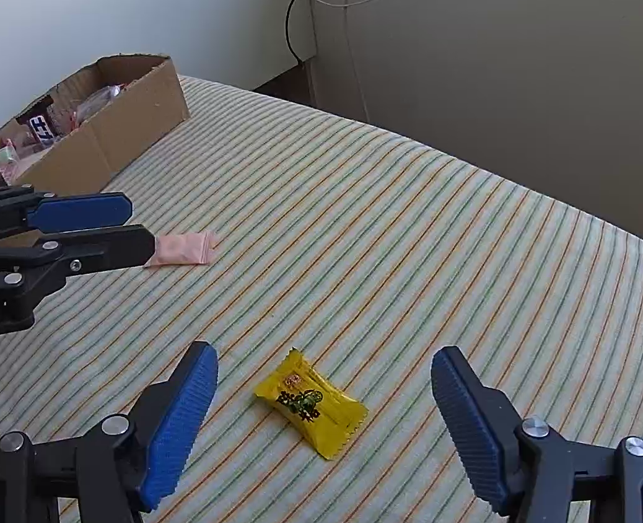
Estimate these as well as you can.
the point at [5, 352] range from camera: 7.3 inches
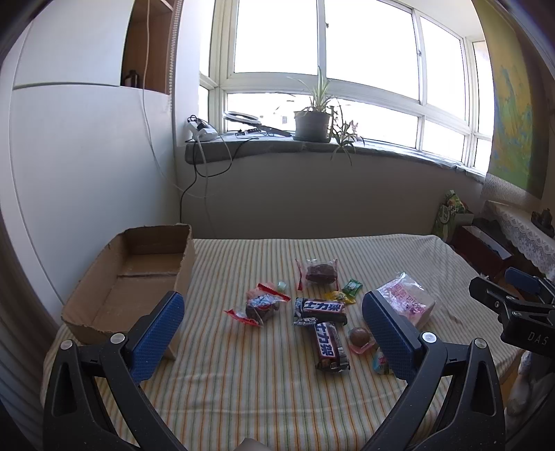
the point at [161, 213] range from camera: 25.0 inches
